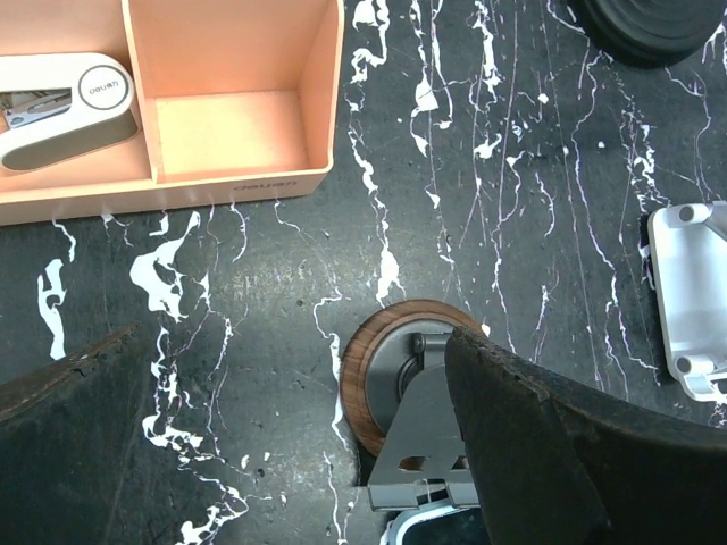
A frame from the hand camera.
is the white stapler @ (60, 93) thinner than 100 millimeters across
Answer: Yes
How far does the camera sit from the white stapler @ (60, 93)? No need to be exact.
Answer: 21 centimeters
